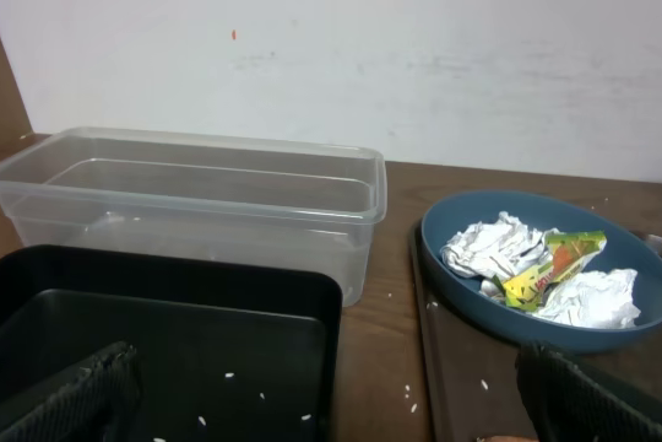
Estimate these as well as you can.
Query: To back the gripper away from the bowl at x=467, y=208 along the image's horizontal axis, should it move left or right? Format: JSON
Result: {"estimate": "left"}
Query: Picture the gripper moving 50 centimetres forward the way it points: would its fingertips end up short of the bowl at x=467, y=208? Format: JSON
Result: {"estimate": false}
